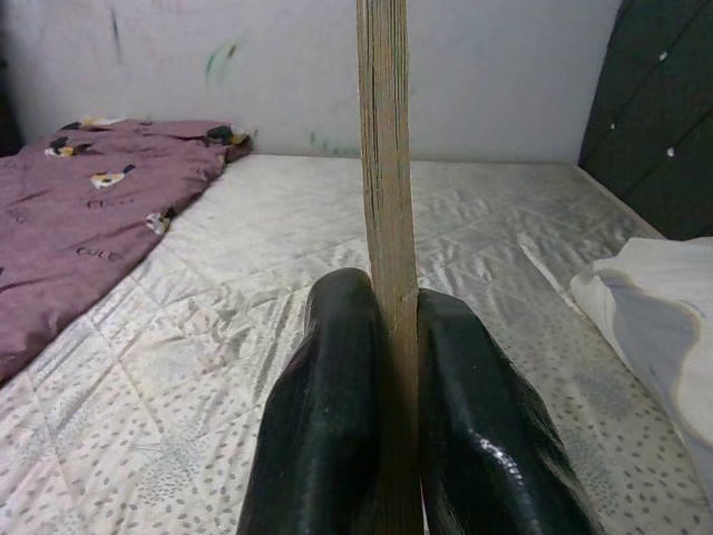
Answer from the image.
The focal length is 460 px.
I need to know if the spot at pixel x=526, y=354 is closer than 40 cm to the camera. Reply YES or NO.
NO.
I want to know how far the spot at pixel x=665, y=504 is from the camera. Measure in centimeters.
Approx. 47.5 cm.
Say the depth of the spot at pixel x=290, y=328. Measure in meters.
Approx. 0.709 m.
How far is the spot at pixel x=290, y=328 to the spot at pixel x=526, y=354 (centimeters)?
Approx. 35.7 cm.
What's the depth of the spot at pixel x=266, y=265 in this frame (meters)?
Approx. 0.872 m.
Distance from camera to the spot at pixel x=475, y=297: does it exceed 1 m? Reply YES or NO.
NO.
